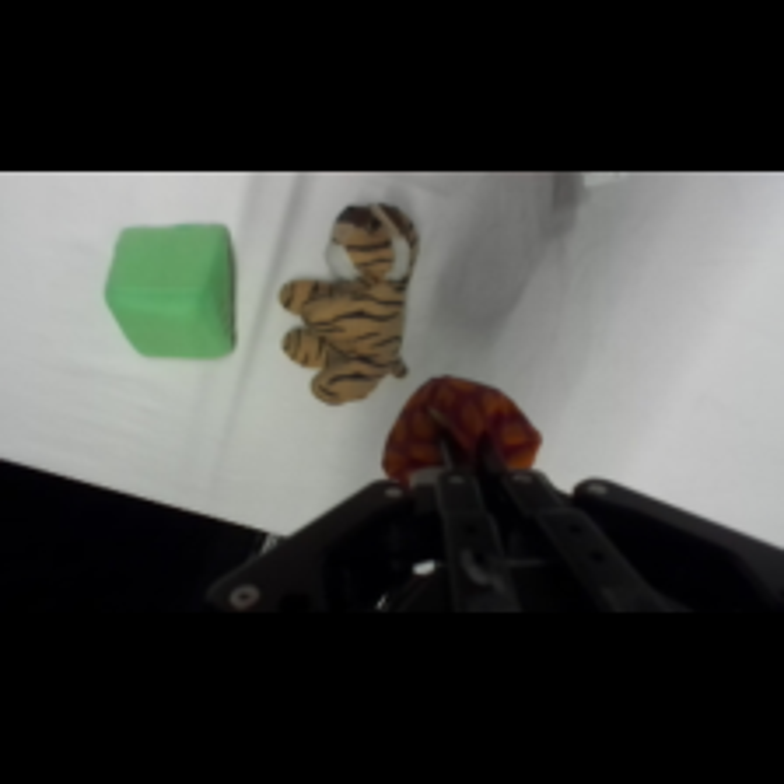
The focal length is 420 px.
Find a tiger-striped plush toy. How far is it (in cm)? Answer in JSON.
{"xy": [351, 330], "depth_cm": 28.7}
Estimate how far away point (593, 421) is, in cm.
37.0
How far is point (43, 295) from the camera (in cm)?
34.3
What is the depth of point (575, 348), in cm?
34.9
